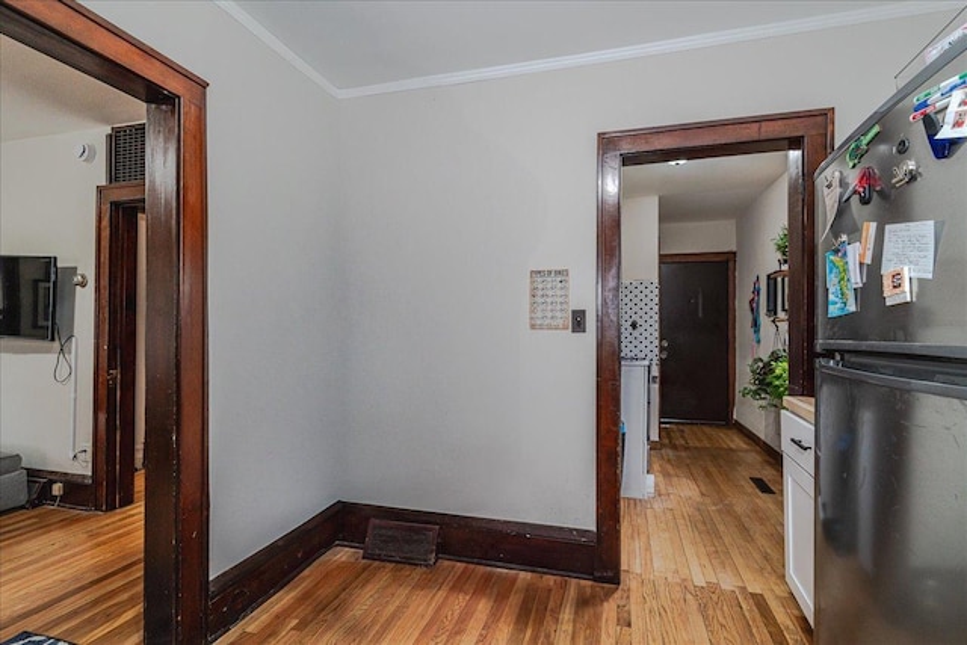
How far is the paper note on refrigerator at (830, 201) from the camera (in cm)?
139.8
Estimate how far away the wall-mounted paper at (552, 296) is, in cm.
244.5
